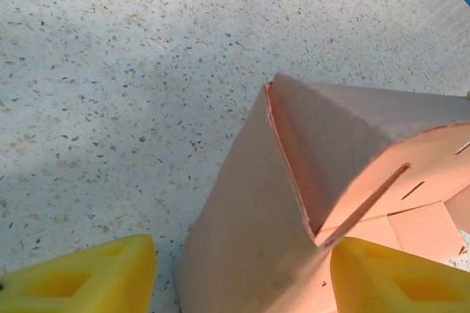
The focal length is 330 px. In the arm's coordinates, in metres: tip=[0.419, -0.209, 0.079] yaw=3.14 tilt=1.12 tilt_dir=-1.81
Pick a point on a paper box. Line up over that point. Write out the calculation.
Paper box: at (326, 157)
Going straight down, the gripper lands at: (241, 252)
Offset right in the picture ≈ 0.000 m
Offset up in the picture ≈ 0.010 m
Picture right, in the arm's axes = (cos(yaw), sin(yaw)) = (cos(3.14), sin(3.14)) = (-1.000, 0.002)
Picture up, in the arm's axes = (-sin(yaw), cos(yaw)) = (-0.002, -1.000)
Move = offset right · picture right + offset up · picture up = 0.000 · (-1.000, 0.002) + 0.010 · (-0.002, -1.000) = (0.000, -0.010) m
New position = tip + move = (0.419, -0.209) + (0.000, -0.010) = (0.419, -0.219) m
Length of the move = √(0.000² + (-0.010)²) = 0.010 m
Lined up before the move (within 0.02 m)? 0.010 < 0.02, so yes
